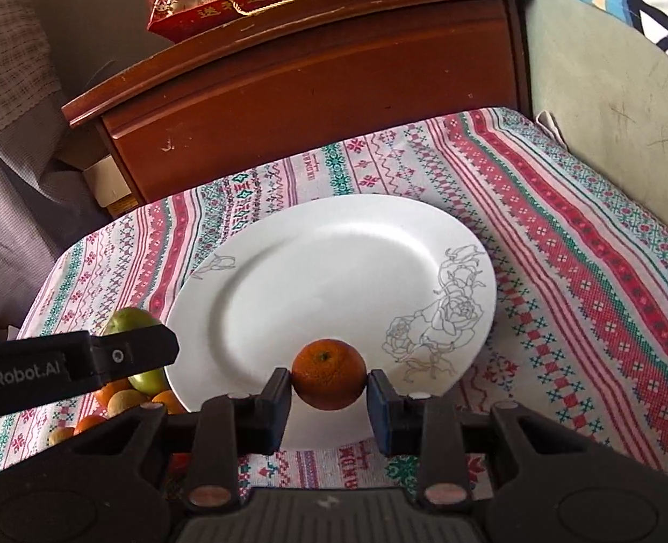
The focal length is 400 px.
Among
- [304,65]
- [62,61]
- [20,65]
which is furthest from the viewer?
[62,61]

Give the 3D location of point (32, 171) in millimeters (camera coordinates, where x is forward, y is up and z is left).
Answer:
(449, 150, 438)

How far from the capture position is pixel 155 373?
0.709ft

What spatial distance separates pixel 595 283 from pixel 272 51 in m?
0.323

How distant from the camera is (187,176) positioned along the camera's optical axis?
407mm

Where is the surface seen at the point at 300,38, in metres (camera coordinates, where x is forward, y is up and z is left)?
(0.321, 0.213, 0.030)

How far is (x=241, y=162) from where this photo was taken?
1.315 ft

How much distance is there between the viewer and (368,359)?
0.205m

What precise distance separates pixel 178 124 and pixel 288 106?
115 millimetres

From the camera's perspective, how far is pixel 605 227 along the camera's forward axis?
21.9 centimetres

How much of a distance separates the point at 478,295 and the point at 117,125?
1.261 ft

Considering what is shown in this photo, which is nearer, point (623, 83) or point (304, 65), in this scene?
point (623, 83)

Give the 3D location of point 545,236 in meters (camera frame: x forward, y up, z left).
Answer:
(0.238, 0.024, -0.140)

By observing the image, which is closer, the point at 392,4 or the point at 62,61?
the point at 392,4

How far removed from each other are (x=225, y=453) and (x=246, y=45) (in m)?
0.345

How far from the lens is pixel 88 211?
0.547 m

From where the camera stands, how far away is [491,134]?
0.356m

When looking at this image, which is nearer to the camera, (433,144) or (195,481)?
(195,481)

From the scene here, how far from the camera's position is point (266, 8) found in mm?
292

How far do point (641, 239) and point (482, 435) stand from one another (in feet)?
0.667

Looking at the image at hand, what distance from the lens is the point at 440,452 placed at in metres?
0.069

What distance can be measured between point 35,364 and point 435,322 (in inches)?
7.16

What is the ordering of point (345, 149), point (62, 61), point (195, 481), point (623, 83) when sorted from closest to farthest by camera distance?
1. point (195, 481)
2. point (623, 83)
3. point (345, 149)
4. point (62, 61)
